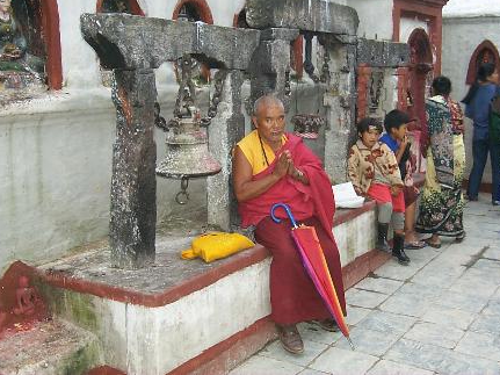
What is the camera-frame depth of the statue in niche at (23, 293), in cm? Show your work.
Opposite edges: (25, 276), (22, 315)
Actual size parallel to the image plane ≈ 26.8 cm
Apparent size = √((25 - 22)² + (315 - 276)²) = 39 px
Focal length ≈ 650 px
Depth = focal length × actual size / apparent size = 650 × 26.8 / 39 = 446.7 cm
